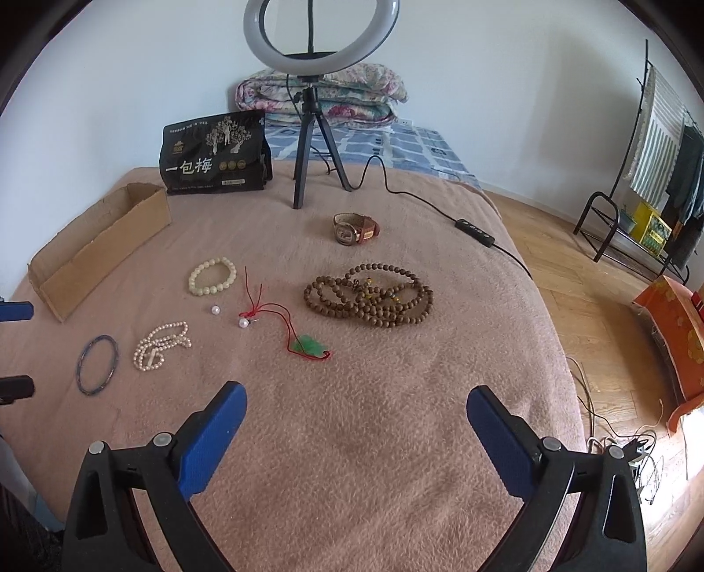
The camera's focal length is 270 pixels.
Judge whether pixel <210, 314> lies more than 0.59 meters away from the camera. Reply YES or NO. NO
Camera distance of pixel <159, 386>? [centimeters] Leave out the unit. 18.1
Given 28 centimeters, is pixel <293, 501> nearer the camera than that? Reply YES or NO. YES
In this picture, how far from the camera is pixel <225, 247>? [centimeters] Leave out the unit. 31.6
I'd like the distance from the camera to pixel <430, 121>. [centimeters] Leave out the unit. 128.3
